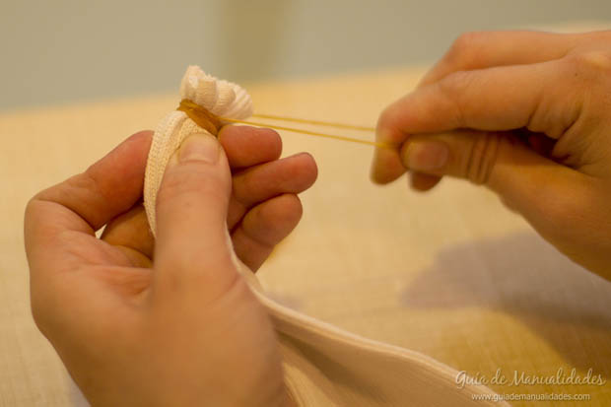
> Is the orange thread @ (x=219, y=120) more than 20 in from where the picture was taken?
No
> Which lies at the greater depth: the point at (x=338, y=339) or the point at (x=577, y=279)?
The point at (x=577, y=279)
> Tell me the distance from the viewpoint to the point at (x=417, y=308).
About 13.6 in
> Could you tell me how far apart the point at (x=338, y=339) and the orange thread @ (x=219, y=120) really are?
About 3.5 in
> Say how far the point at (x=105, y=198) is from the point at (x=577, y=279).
About 7.8 in
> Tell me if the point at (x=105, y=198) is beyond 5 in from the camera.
Yes
